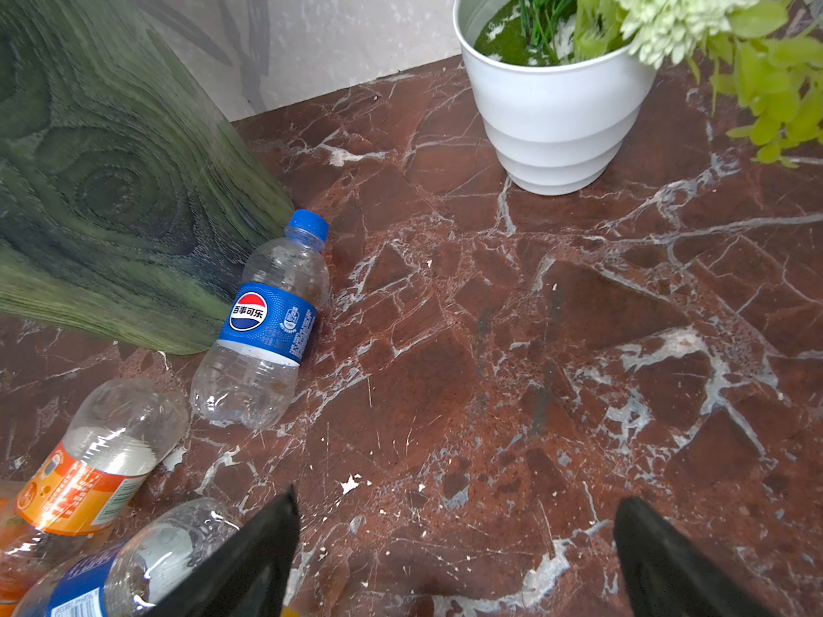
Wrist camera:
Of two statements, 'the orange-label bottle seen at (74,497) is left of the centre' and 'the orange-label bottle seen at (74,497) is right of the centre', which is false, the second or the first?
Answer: The second.
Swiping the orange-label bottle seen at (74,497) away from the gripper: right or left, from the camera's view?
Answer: Left.
